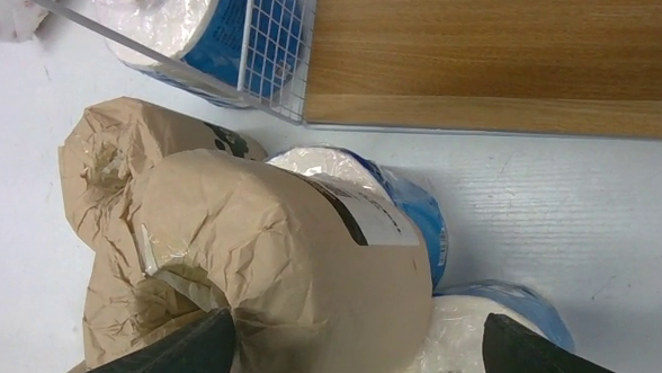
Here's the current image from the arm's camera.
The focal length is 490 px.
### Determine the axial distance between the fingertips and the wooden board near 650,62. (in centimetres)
18.3

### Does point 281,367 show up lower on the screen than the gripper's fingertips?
yes

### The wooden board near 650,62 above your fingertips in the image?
yes

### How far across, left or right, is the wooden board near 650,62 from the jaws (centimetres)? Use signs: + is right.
16.7

